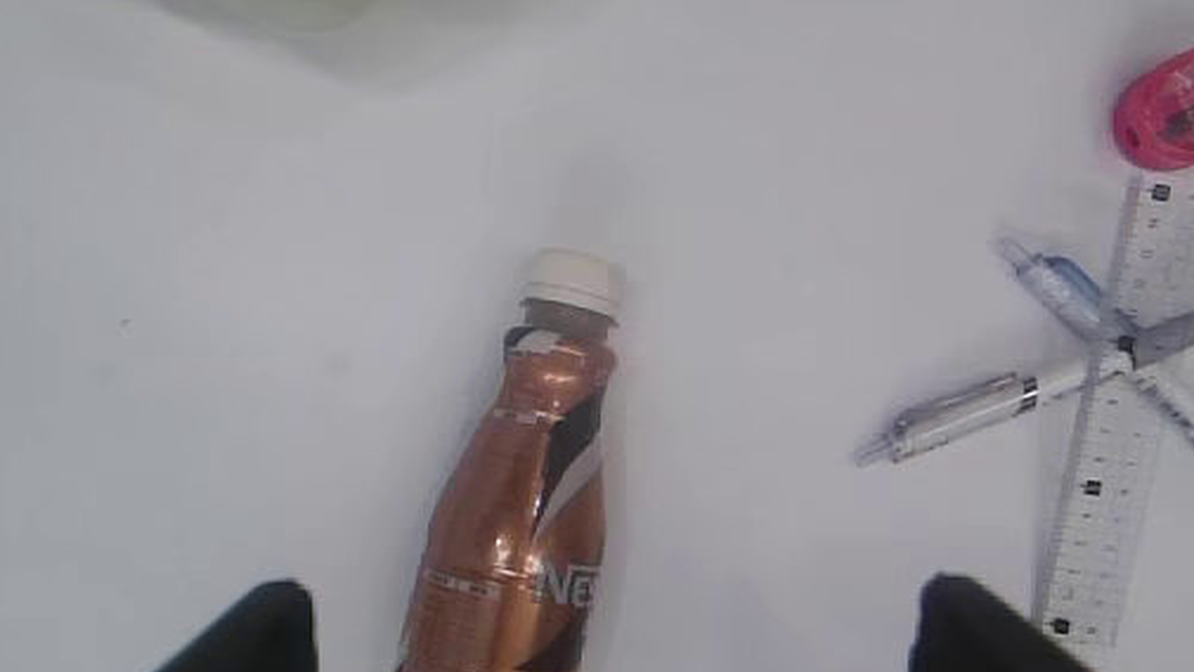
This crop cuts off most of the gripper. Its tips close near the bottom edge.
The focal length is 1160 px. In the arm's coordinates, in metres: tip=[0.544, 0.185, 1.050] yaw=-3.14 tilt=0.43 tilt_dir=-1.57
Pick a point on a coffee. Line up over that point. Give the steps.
Coffee: pixel (518, 564)
Where the gripper would land: (597, 509)
Offset right in the picture: about -0.024 m
Offset up in the picture: about -0.016 m
Picture right, in the arm's axes = (cos(yaw), sin(yaw)) = (cos(-3.14), sin(-3.14)) = (-1.000, -0.002)
Picture up, in the arm's axes = (-sin(yaw), cos(yaw)) = (0.002, -1.000)
Move = offset right * picture right + offset up * picture up = -0.024 * (-1.000, -0.002) + (-0.016) * (0.002, -1.000) = (0.024, 0.016) m
Target = tip + move = (0.544, 0.185) + (0.024, 0.016) = (0.568, 0.201) m
Length of the move = sqrt(0.024^2 + 0.016^2) = 0.029 m
Lined up to begin with (within 0.02 m)? 0.029 >= 0.02, so no
